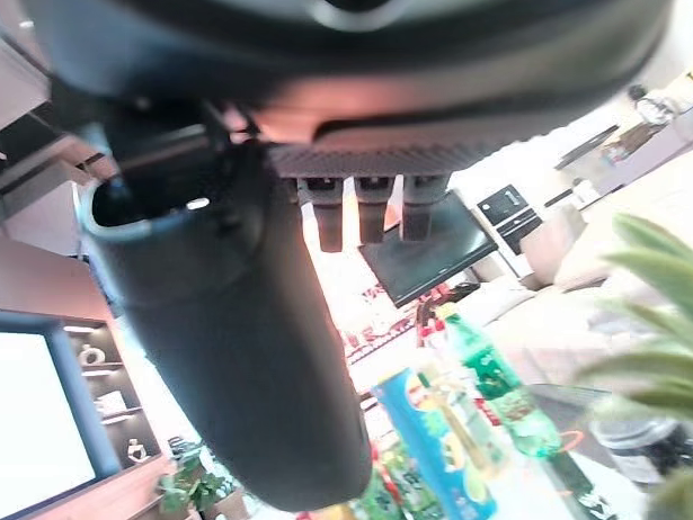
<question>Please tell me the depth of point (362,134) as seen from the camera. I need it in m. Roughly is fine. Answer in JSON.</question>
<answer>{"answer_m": 0.06}</answer>
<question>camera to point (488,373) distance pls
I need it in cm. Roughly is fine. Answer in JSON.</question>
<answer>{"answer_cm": 43}</answer>
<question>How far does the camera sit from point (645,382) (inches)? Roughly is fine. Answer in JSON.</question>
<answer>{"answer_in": 7}</answer>
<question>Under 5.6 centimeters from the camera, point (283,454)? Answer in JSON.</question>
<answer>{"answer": false}</answer>
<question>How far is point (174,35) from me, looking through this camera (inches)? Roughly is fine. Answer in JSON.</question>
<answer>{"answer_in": 2}</answer>
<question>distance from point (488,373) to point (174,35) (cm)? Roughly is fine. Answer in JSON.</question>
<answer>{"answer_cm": 47}</answer>
